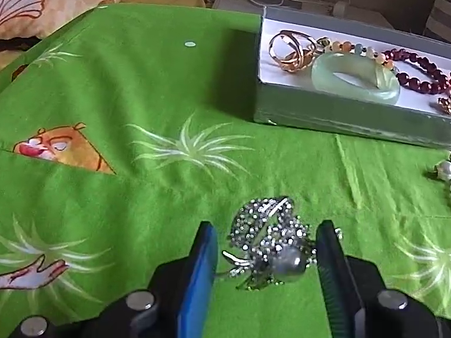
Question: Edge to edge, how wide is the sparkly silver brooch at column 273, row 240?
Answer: The sparkly silver brooch at column 273, row 240: about 2.6 centimeters.

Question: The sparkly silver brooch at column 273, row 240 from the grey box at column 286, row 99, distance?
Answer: Looks like 13.8 centimeters.

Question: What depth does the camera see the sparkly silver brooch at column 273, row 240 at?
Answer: Around 11.4 centimeters.

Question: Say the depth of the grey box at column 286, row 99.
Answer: Somewhere near 23.8 centimeters.

